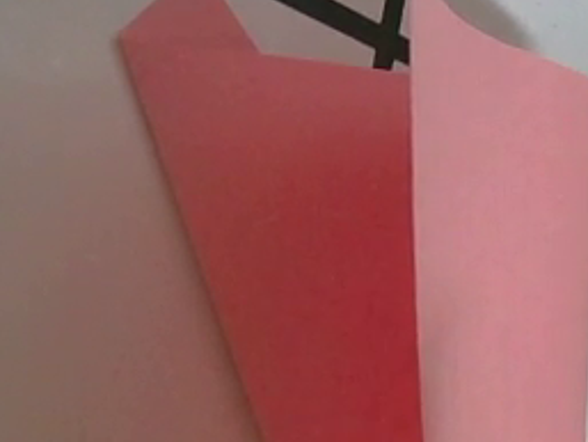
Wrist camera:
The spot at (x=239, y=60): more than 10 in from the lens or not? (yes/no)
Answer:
No.
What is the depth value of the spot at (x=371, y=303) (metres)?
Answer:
Approximately 0.135 m.
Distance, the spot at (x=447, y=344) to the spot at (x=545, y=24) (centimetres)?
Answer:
Approximately 6.2 cm.
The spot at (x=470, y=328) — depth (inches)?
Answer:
Approximately 5.9 in.
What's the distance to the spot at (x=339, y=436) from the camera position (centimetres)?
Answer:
Approximately 13.3 cm.
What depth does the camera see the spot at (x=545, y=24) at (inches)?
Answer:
Approximately 6.4 in.
